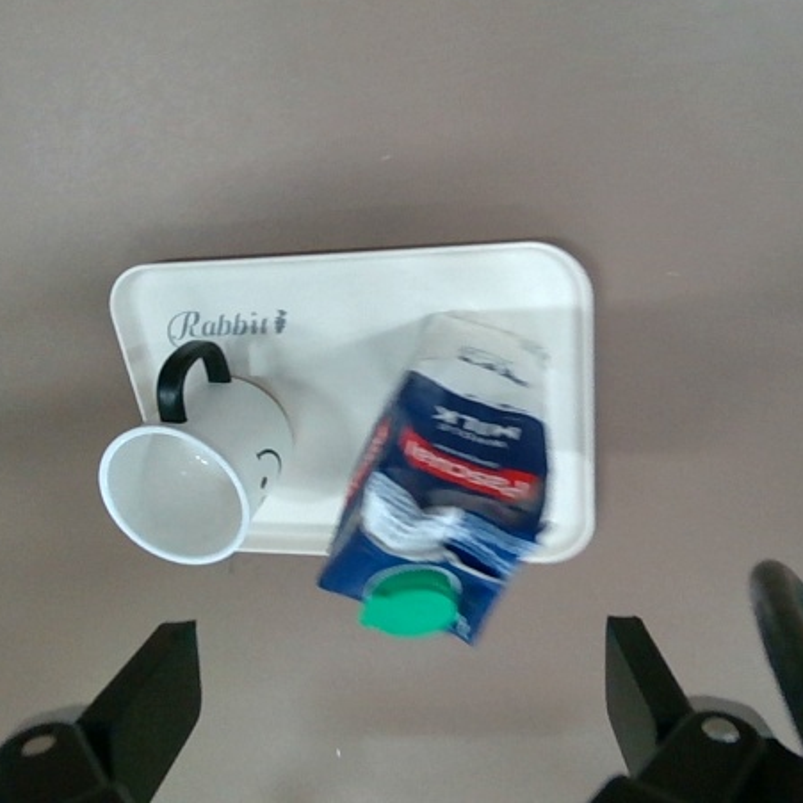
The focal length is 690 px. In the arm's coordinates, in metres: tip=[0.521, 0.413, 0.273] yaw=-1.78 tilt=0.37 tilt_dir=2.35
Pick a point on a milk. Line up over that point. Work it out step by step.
Milk: at (444, 483)
Going straight down, the gripper lands at: (517, 296)
Error right in the picture ≈ -0.007 m
Error up in the picture ≈ -0.015 m
Picture right, in the arm's axes = (cos(yaw), sin(yaw)) = (cos(-1.78), sin(-1.78)) = (-0.208, -0.978)
Picture up, in the arm's axes = (-sin(yaw), cos(yaw)) = (0.978, -0.208)
Move = error right * picture right + error up * picture up = -0.007 * (-0.208, -0.978) + (-0.015) * (0.978, -0.208) = (-0.013, 0.010) m
New position = tip + move = (0.521, 0.413) + (-0.013, 0.010) = (0.508, 0.423) m
Distance to move = sqrt((-0.013)^2 + 0.010^2) = 0.016 m
Lined up already (within 0.02 m)? 0.016 < 0.02, so yes
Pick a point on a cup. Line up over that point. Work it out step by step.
Cup: at (193, 483)
Going straight down, the gripper lands at: (517, 296)
Error right in the picture ≈ -0.201 m
Error up in the picture ≈ -0.121 m
Picture right, in the arm's axes = (cos(yaw), sin(yaw)) = (cos(-1.78), sin(-1.78)) = (-0.208, -0.978)
Picture up, in the arm's axes = (-sin(yaw), cos(yaw)) = (0.978, -0.208)
Move = error right * picture right + error up * picture up = -0.201 * (-0.208, -0.978) + (-0.121) * (0.978, -0.208) = (-0.077, 0.222) m
New position = tip + move = (0.521, 0.413) + (-0.077, 0.222) = (0.444, 0.635) m
Distance to move = sqrt((-0.077)^2 + 0.222^2) = 0.235 m
Lined up already (within 0.02 m)? 0.235 >= 0.02, so no
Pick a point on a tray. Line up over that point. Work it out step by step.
Tray: at (339, 298)
Going straight down, the gripper lands at: (517, 296)
Error right in the picture ≈ -0.109 m
Error up in the picture ≈ -0.007 m
Picture right, in the arm's axes = (cos(yaw), sin(yaw)) = (cos(-1.78), sin(-1.78)) = (-0.208, -0.978)
Picture up, in the arm's axes = (-sin(yaw), cos(yaw)) = (0.978, -0.208)
Move = error right * picture right + error up * picture up = -0.109 * (-0.208, -0.978) + (-0.007) * (0.978, -0.208) = (0.016, 0.108) m
New position = tip + move = (0.521, 0.413) + (0.016, 0.108) = (0.537, 0.521) m
Distance to move = sqrt(0.016^2 + 0.108^2) = 0.109 m
Lined up already (within 0.02 m)? 0.109 >= 0.02, so no
